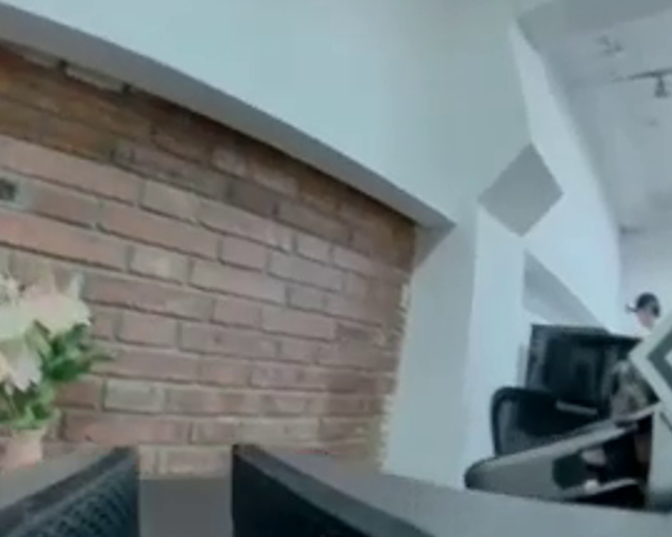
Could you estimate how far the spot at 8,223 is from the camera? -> 0.411 metres
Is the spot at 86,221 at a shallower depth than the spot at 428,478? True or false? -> true
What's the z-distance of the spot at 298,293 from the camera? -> 0.858 metres
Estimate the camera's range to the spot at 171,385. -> 0.619 metres
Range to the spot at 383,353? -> 1.097 metres
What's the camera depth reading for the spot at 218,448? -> 0.692 metres
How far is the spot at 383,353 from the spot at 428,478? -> 0.372 metres
